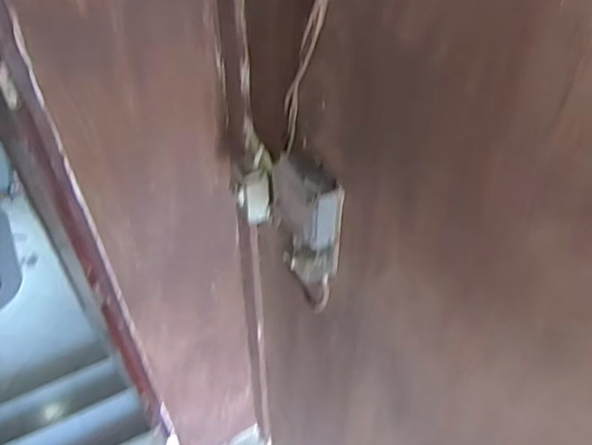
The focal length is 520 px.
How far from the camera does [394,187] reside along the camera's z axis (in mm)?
702

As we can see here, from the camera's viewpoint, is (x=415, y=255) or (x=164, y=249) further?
(x=164, y=249)

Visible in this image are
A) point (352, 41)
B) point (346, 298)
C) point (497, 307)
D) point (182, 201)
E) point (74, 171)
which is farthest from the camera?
point (182, 201)

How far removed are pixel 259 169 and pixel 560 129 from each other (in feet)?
2.621

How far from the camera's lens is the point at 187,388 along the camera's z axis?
84.66 inches

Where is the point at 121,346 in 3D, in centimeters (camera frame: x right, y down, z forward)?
(-62.9, 44.5, 188.7)

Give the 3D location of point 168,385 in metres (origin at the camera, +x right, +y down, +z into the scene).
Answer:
(-0.507, 0.649, 2.092)

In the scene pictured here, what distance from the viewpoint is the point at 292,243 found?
976 mm

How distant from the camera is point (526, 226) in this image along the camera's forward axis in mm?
491

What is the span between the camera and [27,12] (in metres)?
0.916

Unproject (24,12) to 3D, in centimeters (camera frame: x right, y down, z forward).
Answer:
(-47.4, -36.6, 91.7)

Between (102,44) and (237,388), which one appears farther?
(237,388)

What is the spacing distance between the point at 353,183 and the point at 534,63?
1.324ft

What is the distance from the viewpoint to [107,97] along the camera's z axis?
1.099 m

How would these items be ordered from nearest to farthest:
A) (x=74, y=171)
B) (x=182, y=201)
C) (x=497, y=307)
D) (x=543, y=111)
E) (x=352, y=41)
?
(x=543, y=111), (x=497, y=307), (x=352, y=41), (x=74, y=171), (x=182, y=201)

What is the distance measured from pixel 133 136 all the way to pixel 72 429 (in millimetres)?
1883

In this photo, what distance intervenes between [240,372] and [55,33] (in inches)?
63.64

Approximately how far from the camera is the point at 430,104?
0.574 m

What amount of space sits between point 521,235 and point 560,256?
42 mm

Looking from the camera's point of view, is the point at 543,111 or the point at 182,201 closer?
the point at 543,111

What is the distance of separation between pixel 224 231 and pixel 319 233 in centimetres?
74.9

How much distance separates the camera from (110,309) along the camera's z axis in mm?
1682

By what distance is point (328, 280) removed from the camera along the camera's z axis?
1.013m
